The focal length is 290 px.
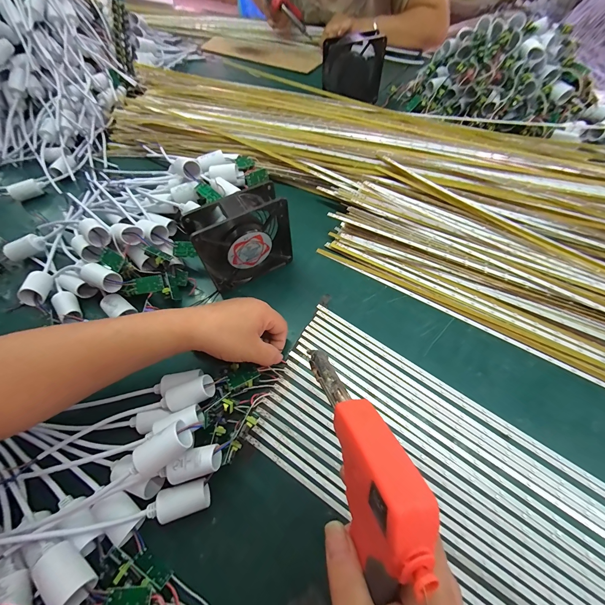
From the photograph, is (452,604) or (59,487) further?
(59,487)

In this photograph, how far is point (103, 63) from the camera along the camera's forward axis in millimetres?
644

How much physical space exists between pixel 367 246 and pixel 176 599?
438 millimetres

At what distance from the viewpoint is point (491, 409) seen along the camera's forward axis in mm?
321

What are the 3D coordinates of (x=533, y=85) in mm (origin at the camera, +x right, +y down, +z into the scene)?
(430, -404, 530)

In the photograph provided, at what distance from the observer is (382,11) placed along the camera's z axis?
806mm

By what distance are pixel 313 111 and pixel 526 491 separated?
26.49 inches

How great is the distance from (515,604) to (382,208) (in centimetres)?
43.2

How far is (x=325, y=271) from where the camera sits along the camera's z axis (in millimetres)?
423

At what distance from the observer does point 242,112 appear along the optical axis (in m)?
0.573

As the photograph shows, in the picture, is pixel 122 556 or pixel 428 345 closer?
pixel 122 556

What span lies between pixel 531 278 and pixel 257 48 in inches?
37.58

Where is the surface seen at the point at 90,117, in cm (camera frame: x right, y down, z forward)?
(-44.5, -38.8, 60.0)

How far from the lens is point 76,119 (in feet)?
1.943

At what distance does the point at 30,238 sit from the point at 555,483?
0.744m

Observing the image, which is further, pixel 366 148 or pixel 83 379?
pixel 366 148

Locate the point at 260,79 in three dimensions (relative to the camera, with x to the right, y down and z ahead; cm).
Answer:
(-11.1, -58.5, 74.9)

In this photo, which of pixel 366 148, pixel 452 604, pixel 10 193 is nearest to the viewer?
pixel 452 604

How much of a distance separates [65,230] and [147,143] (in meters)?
0.238

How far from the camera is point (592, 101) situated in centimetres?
55.0

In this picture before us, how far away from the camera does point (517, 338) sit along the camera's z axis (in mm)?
360

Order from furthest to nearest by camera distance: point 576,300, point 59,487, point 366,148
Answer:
point 366,148, point 576,300, point 59,487

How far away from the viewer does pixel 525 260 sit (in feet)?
1.269
